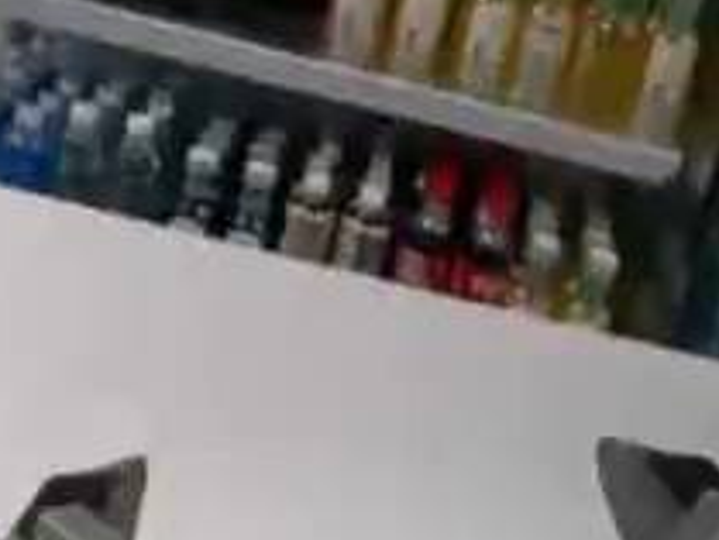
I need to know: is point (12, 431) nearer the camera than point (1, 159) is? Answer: Yes.
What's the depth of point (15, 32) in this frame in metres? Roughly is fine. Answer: 1.6 m.
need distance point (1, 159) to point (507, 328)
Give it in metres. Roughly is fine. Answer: 0.9 m.
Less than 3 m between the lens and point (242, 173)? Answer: Yes.
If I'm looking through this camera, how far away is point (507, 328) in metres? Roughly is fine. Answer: 0.6 m.
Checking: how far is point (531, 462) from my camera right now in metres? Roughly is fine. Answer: 0.5 m.
